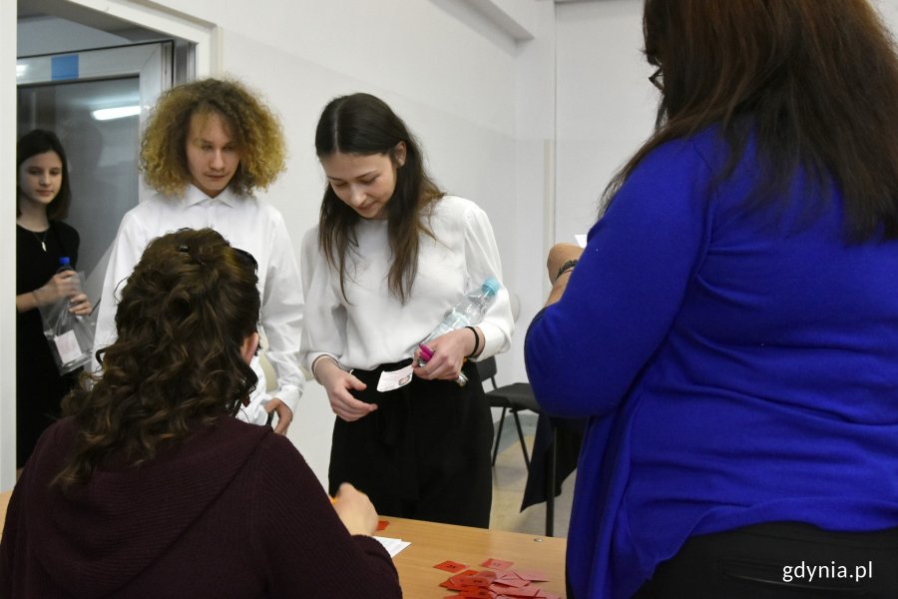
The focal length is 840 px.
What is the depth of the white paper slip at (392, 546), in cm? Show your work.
Endpoints: (373, 537), (410, 544)
Physical size: about 7.3 cm
Size in the image = sqrt((410 - 373)^2 + (544 - 537)^2) = 38 px
Depth = focal length * physical size / size in the image = 840 * 7.3 / 38 = 161.4 cm
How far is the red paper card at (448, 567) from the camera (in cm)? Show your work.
Endpoints: (433, 567), (467, 567)
Physical size: about 6.2 cm
Size in the image = 467 - 433 = 34 px
Depth = focal length * physical size / size in the image = 840 * 6.2 / 34 = 153.2 cm
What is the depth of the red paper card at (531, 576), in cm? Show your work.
Endpoints: (517, 575), (547, 578)
Physical size: about 5.2 cm
Size in the image = sqrt((547 - 517)^2 + (578 - 575)^2) = 30 px
Depth = focal length * physical size / size in the image = 840 * 5.2 / 30 = 145.6 cm
